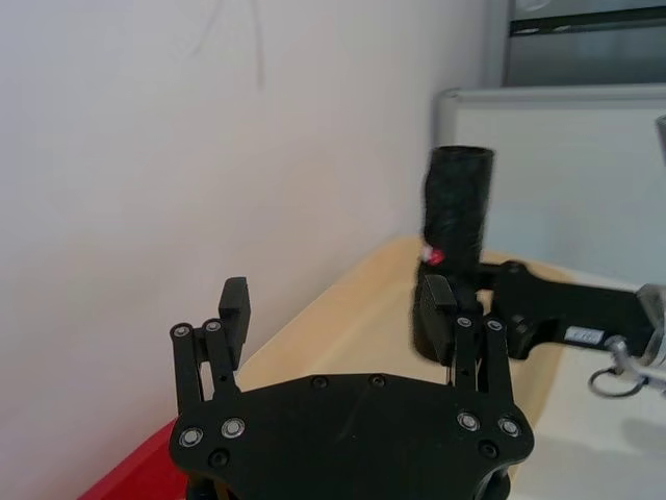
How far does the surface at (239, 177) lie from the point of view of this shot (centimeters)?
43.1 cm
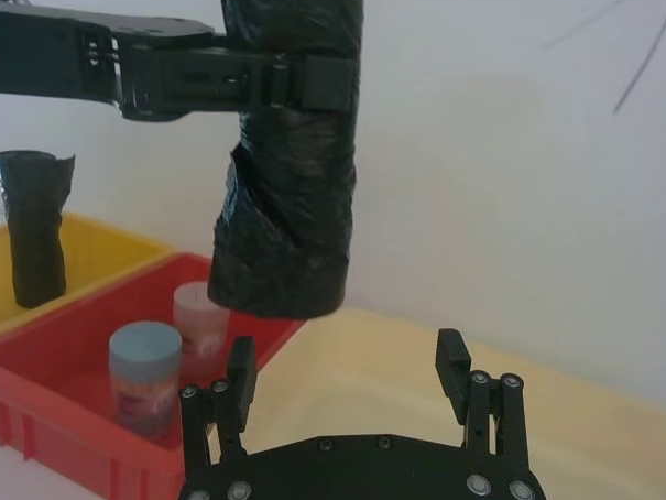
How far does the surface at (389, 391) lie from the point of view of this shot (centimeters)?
42.6 cm
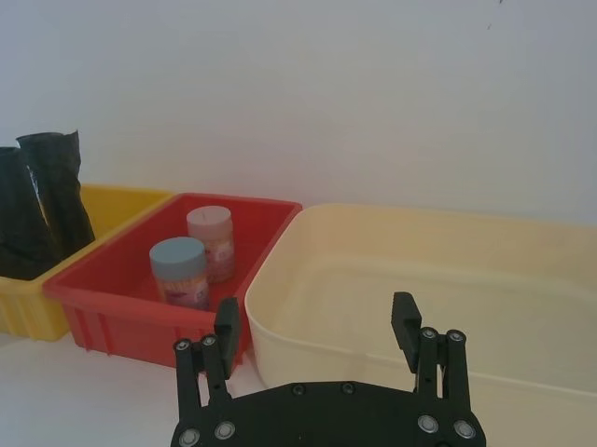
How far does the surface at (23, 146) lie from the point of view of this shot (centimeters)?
39.0 cm
